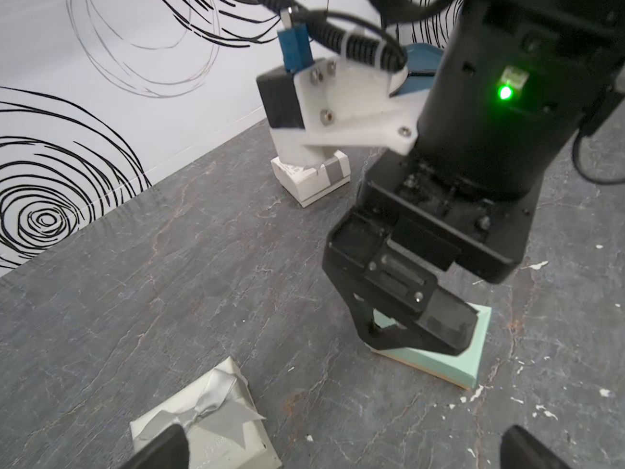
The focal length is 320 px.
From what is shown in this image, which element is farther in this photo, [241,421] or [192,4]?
[192,4]

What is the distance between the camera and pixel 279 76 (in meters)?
0.164

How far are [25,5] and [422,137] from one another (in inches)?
21.34

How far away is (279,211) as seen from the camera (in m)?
0.413

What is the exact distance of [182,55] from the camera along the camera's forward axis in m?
0.555

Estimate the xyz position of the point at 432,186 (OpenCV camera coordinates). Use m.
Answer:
(0.048, -0.018, 0.126)

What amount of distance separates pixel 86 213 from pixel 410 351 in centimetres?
54.4

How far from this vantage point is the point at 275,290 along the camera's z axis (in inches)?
12.76

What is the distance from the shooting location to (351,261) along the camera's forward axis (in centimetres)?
12.6

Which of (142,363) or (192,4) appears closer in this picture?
(142,363)

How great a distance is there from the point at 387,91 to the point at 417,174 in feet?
0.154

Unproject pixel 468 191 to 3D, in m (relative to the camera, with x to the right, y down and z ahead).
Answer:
(0.063, -0.016, 0.124)

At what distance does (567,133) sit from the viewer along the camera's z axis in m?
0.104

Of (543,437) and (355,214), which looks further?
(543,437)

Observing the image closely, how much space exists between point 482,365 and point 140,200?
509 mm

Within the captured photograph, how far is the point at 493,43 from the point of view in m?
0.097

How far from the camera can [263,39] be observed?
24.40 inches

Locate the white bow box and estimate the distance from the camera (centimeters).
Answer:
(206,440), 20.1 centimeters
